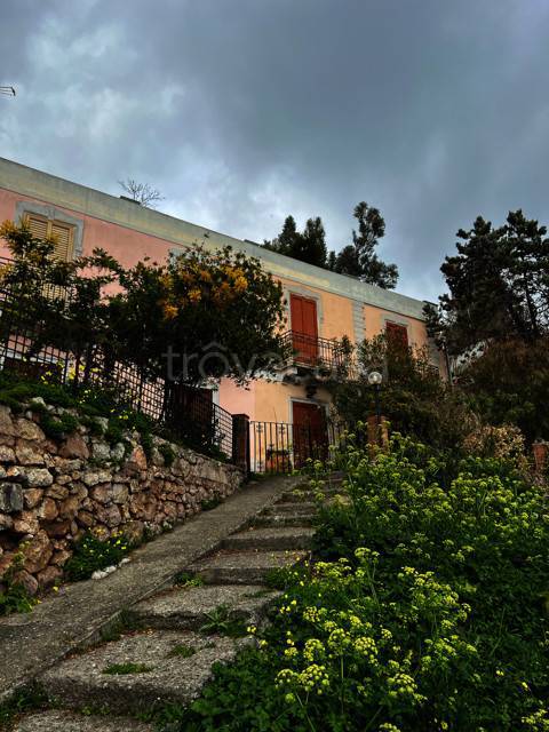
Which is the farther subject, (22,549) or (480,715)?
(22,549)

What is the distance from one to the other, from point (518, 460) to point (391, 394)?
138 inches

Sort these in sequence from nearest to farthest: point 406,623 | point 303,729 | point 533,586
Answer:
point 303,729
point 406,623
point 533,586

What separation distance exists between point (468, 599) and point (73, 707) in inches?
104

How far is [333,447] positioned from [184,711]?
311 cm

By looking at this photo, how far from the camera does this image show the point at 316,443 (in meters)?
13.3

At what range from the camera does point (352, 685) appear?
7.63 ft

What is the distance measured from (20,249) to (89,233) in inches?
172

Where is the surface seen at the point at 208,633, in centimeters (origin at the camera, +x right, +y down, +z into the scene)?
(-42, 170, 305)

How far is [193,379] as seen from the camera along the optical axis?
8.30 metres

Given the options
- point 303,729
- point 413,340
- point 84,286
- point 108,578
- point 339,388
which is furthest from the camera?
point 413,340

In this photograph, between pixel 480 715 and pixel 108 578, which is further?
pixel 108 578

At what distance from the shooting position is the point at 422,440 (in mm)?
9359

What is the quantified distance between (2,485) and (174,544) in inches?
79.4

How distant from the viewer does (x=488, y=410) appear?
10977mm

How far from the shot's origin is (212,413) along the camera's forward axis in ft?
28.9

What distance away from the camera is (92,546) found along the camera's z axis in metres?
4.63

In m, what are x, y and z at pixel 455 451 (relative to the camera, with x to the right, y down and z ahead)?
(3.18, 1.49, 8.43)

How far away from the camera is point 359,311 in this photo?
16.2 metres

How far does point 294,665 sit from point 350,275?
76.6 ft

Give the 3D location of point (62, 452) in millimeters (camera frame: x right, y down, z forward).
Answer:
(-2047, 833, 4637)

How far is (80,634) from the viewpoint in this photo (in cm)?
311
